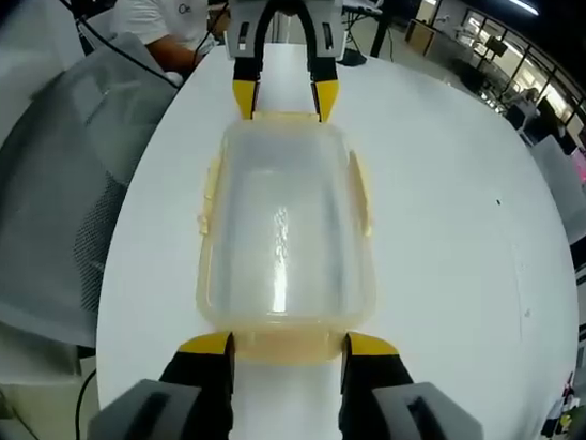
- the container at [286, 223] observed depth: 20.7 centimeters
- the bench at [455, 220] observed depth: 25.5 centimeters
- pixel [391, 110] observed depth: 35.5 centimeters
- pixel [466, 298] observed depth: 20.4 centimeters
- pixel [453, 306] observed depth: 19.8 centimeters
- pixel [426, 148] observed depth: 31.6 centimeters
